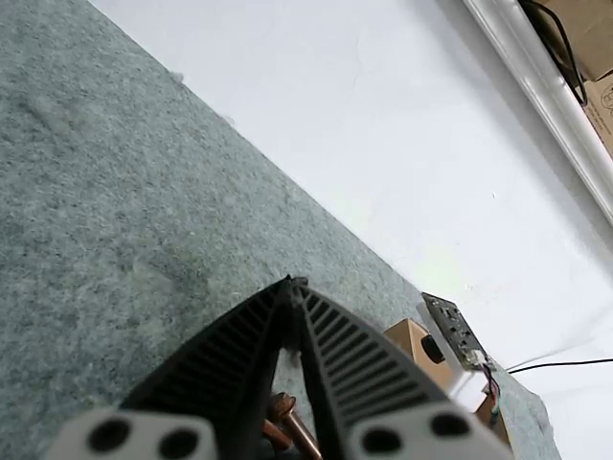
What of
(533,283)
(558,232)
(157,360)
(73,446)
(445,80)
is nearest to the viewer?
(73,446)

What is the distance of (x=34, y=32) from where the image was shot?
0.300 m

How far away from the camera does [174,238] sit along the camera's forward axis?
28.9 cm

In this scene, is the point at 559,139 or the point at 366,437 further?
the point at 559,139

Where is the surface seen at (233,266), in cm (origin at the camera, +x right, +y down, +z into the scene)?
(-5.4, 2.8, 31.7)

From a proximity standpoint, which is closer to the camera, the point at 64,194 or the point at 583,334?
the point at 64,194

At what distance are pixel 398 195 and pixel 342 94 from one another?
0.137 m

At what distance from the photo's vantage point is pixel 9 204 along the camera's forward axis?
0.214 meters

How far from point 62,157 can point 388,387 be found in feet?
0.810

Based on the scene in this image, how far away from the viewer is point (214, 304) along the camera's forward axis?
281 mm

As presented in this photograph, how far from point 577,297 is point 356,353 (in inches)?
24.09

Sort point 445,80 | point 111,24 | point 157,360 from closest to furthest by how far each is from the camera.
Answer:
point 157,360, point 111,24, point 445,80

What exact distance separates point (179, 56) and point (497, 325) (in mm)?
542

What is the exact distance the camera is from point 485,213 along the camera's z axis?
1.666 ft

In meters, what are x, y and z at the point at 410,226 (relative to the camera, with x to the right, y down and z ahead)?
(0.125, -0.003, 0.520)

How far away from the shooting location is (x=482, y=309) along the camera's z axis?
0.606m

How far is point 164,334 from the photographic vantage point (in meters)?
0.239

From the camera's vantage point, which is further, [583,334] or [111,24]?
[583,334]

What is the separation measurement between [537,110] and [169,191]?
0.347 metres

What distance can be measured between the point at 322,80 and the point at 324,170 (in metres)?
0.097

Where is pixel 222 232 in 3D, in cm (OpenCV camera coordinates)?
(-6.4, 0.2, 33.1)

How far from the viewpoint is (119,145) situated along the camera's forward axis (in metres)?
0.300

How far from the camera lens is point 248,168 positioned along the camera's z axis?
16.56 inches
